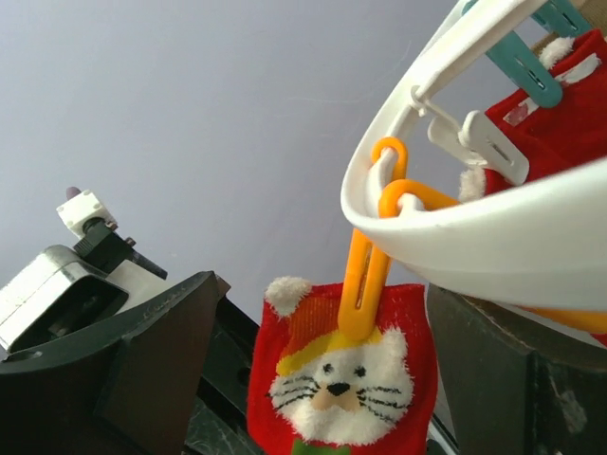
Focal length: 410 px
If the small teal plastic clip @ (511, 56) were picked up and set down at the red sock @ (341, 393), it would have traveled across the image to the left.
Toward the red sock @ (341, 393), the small teal plastic clip @ (511, 56) must move in the image in this vertical direction: down.
